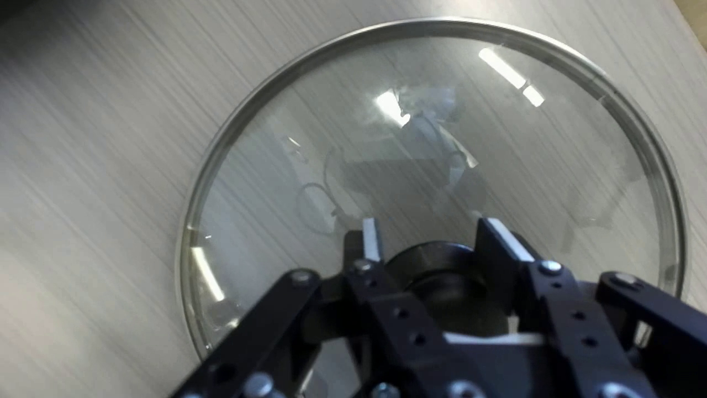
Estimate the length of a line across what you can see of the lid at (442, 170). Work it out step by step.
True size ~ 23.1 cm
Opposite edges: (187, 203), (660, 142)
Size in the image = sqrt((660 - 187)**2 + (203 - 142)**2) = 477 px
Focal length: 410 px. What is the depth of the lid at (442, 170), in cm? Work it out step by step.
Depth = focal length * true size / size in the image = 410 * 23.1 / 477 = 19.9 cm
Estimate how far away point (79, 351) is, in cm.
22.0
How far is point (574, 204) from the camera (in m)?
0.199
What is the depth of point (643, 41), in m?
0.184
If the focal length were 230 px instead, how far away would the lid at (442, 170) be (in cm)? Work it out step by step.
Depth = focal length * true size / size in the image = 230 * 23.1 / 477 = 11.1 cm
